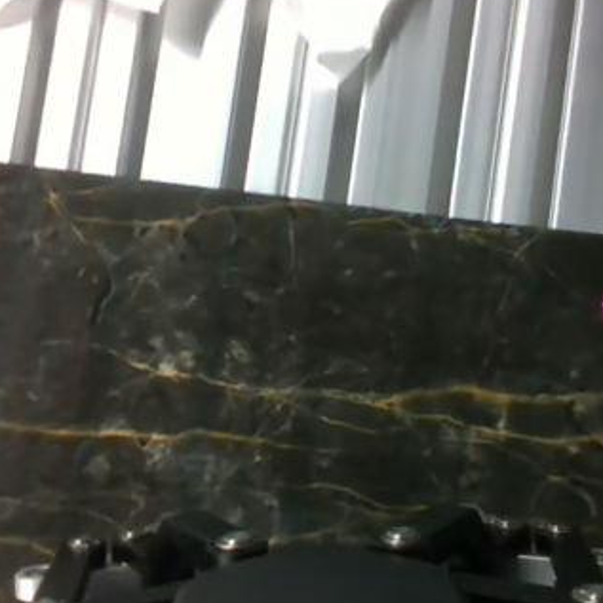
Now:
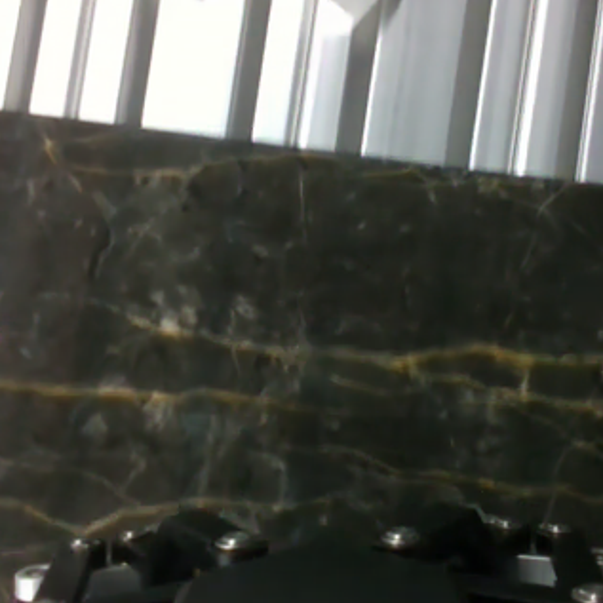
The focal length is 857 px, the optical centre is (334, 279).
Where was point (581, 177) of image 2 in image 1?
[553, 225]
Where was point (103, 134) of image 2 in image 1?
[104, 186]
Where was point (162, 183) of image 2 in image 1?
[160, 233]
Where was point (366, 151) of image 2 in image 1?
[351, 202]
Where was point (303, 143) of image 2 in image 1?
[293, 193]
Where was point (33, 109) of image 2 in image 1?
[38, 163]
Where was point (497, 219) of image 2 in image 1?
[476, 266]
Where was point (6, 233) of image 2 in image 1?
[13, 282]
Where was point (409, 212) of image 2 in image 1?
[393, 259]
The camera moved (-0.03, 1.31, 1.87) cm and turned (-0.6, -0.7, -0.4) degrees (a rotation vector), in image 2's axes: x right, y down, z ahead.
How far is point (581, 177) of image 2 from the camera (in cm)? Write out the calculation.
In image 1: (553, 225)
Lens distortion: small
Corrected for the turn = (553, 225) rotated by (0.6, 0.7, 0.4) degrees = (565, 217)
Parallax in y = 217 - 177 = 40 px
Pixels from centre = 217 - 279 = -62 px
Depth = (focal length · move down - pixels from centre · move ahead) / parallax = (857 · 1.31 - (-62) · 1.87) / 40 = (1122.67 - (-115.94)) / 40 = 1238.61 / 40 = 31.0 cm
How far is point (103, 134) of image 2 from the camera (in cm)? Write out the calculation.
In image 1: (104, 186)
Lens distortion: small
Corrected for the turn = (104, 186) rotated by (0.6, 0.7, 0.4) degrees = (116, 176)
Parallax in y = 176 - 134 = 42 px
Pixels from centre = 176 - 279 = -103 px
Depth = (focal length · move down - pixels from centre · move ahead) / parallax = (857 · 1.31 - (-103) · 1.87) / 42 = (1122.67 - (-192.61)) / 42 = 1315.28 / 42 = 31.3 cm
